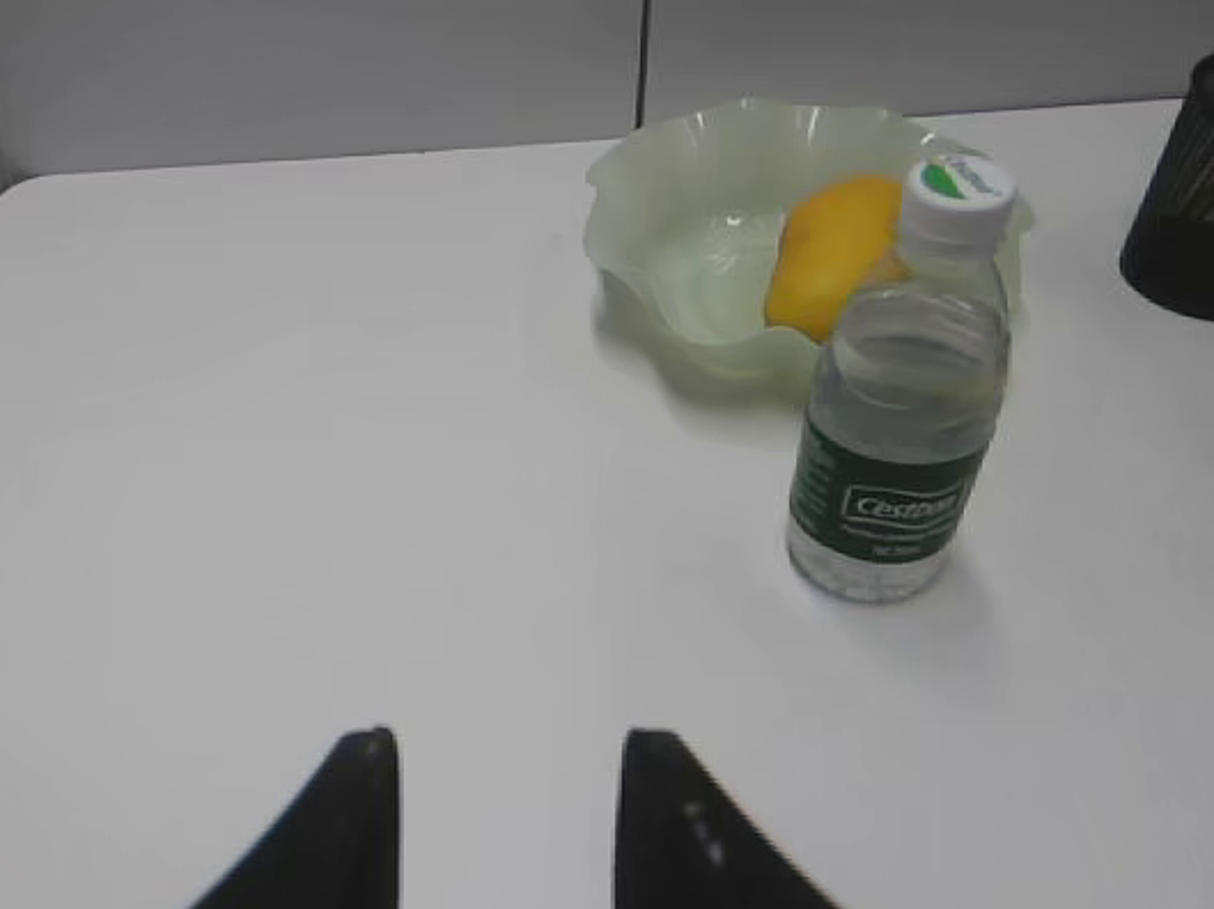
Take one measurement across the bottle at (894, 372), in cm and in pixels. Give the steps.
True size ≈ 5.9 cm
Edges: (821, 352), (1001, 401)
Apparent size = √((1001 - 821)² + (401 - 352)²) = 187 px
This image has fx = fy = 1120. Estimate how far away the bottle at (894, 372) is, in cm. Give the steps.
Depth = focal length · true size / apparent size = 1120 · 5.9 / 187 = 35.3 cm
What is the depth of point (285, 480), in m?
0.502
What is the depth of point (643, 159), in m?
0.584
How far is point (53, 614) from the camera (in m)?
0.454
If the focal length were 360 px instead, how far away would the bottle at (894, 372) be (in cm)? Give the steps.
Depth = focal length · true size / apparent size = 360 · 5.9 / 187 = 11.4 cm
